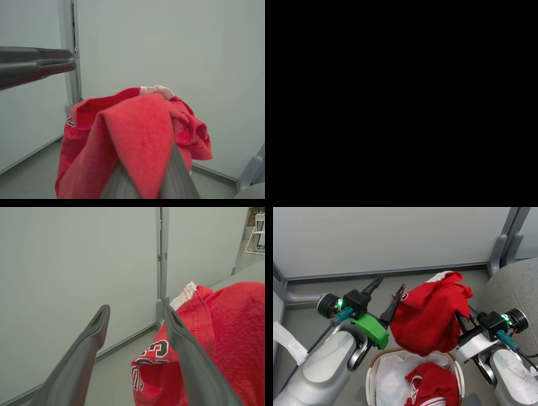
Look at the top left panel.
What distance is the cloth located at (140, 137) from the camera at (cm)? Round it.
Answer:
7 centimetres
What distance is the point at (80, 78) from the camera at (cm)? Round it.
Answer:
89 centimetres
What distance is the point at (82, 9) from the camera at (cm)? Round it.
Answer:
72 centimetres
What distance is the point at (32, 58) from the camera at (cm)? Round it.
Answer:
17 centimetres
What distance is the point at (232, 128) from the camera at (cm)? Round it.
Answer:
53 centimetres
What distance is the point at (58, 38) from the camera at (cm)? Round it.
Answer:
69 centimetres
